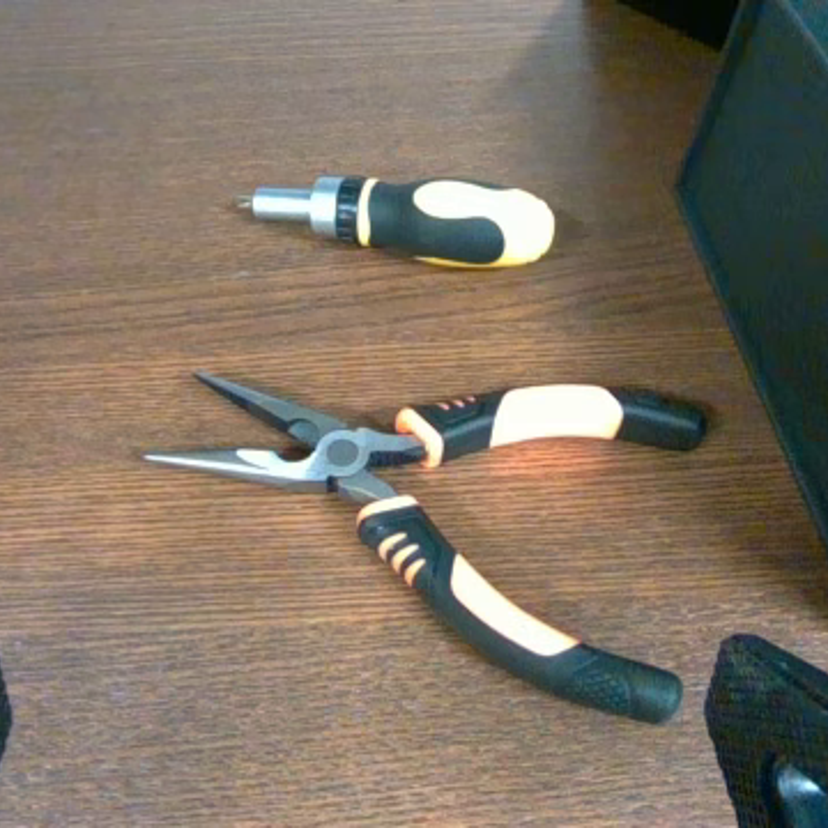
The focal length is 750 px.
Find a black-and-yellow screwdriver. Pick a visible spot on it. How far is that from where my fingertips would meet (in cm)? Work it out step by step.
Where the fingertips would meet: pixel (356, 680), depth ≈ 9.5 cm
Black-and-yellow screwdriver: pixel (410, 217), depth ≈ 25.7 cm
Ahead = object depth − fingertip depth = 25.7 − 9.5 = 16.2 cm
Right of the fingertips ≈ 1.7 cm
Down from the fingertips ≈ -10.2 cm
Total distance = √(ahead² + right² + down²) = √(16.2² + 1.7² + (-10.2)²) = 19.2 cm
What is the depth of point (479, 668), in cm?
19.7
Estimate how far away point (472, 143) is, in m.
0.32
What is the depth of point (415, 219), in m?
0.26
